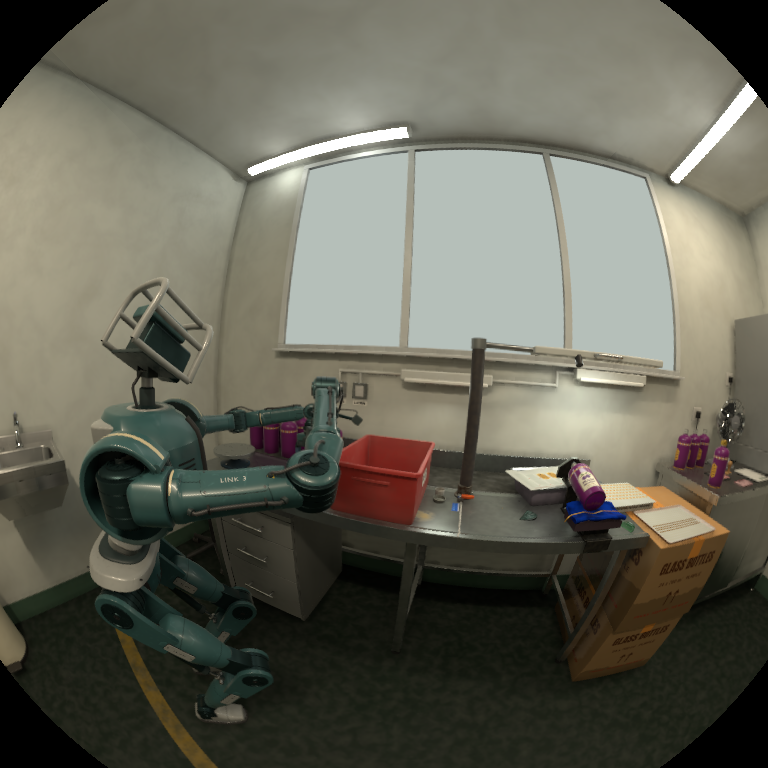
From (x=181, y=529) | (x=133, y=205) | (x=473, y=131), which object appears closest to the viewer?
(x=133, y=205)

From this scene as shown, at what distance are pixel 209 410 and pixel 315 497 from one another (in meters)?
1.746

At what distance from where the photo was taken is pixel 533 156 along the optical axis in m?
1.135

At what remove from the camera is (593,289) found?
3.667 feet

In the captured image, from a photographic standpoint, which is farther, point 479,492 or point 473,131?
point 473,131

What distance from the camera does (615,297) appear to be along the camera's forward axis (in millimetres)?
1081

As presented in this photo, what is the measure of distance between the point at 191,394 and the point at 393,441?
53.80 inches

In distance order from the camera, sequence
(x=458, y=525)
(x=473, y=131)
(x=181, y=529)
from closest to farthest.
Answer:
(x=458, y=525) → (x=473, y=131) → (x=181, y=529)

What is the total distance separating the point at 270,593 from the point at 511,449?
1.367 metres

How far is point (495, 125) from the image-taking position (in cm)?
106.0

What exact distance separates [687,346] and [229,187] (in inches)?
125.67

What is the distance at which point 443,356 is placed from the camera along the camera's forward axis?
1303 mm

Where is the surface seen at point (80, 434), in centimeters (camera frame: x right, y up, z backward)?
(-149.1, -24.8, -80.8)

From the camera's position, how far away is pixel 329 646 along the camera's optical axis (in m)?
0.887

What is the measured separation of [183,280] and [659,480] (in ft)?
9.953

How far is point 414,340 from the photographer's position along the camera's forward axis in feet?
4.566

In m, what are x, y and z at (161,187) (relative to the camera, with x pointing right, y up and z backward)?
(-1.321, 1.166, -1.030)

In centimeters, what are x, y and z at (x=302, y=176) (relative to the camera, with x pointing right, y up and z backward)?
(-55.2, 140.6, -152.1)

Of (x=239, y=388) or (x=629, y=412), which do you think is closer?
(x=629, y=412)

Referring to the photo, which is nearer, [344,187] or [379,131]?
[379,131]

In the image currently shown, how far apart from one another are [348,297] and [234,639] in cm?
184.1

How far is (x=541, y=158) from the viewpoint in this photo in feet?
3.680

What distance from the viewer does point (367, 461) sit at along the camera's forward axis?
47.83 inches
